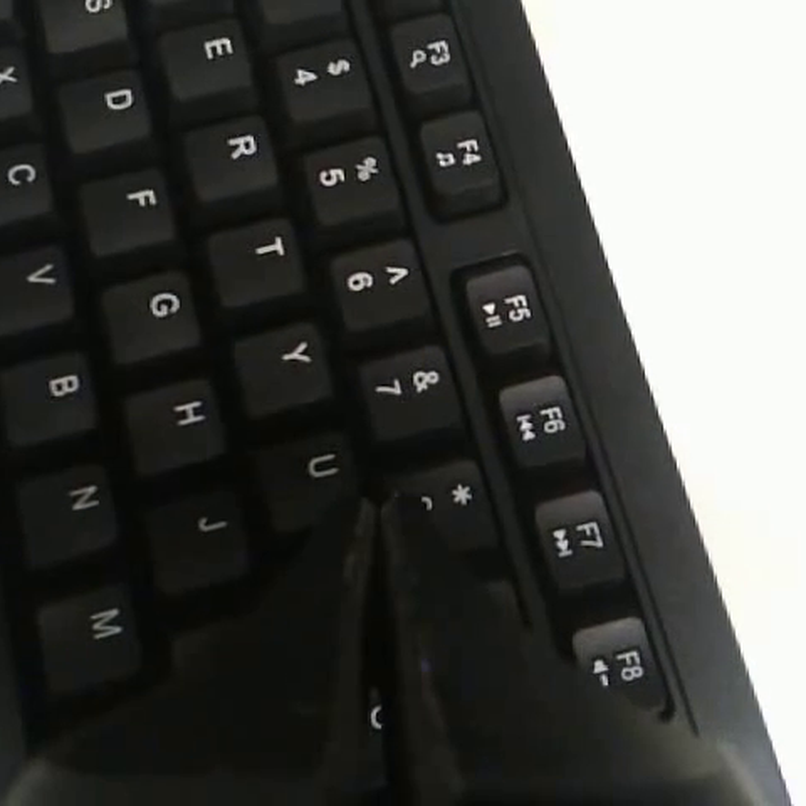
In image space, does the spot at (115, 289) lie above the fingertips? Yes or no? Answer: Yes.
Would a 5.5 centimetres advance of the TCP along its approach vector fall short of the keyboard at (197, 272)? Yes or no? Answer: no
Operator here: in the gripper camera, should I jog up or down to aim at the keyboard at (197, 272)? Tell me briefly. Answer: Head up to aim at the keyboard at (197, 272).
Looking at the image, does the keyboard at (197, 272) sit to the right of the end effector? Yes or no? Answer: no
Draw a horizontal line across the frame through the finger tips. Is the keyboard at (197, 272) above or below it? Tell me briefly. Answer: The keyboard at (197, 272) appears above the finger tips in the frame.
